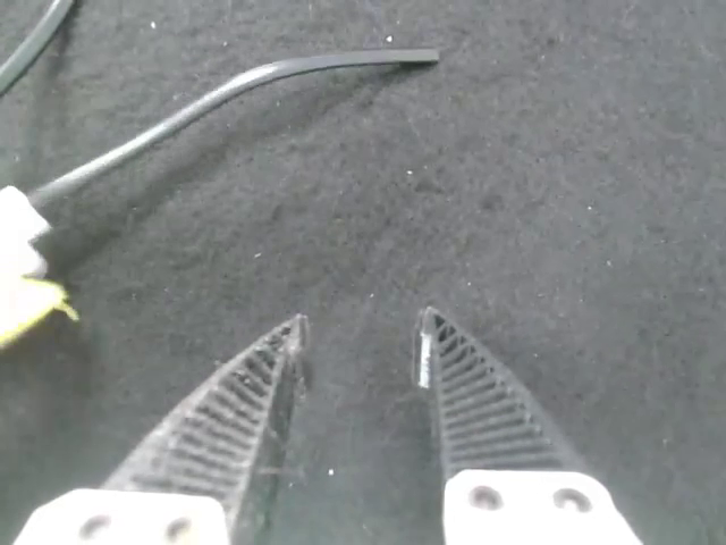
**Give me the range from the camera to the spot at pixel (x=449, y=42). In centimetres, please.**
17.1 cm.

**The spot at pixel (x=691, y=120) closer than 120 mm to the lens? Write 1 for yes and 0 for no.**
0

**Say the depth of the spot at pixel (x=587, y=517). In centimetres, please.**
7.3 cm.

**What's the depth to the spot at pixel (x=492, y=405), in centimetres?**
9.7 cm.

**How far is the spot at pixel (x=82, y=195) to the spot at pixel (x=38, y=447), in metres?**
0.072 m.

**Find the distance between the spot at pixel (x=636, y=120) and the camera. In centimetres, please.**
17.1 cm.

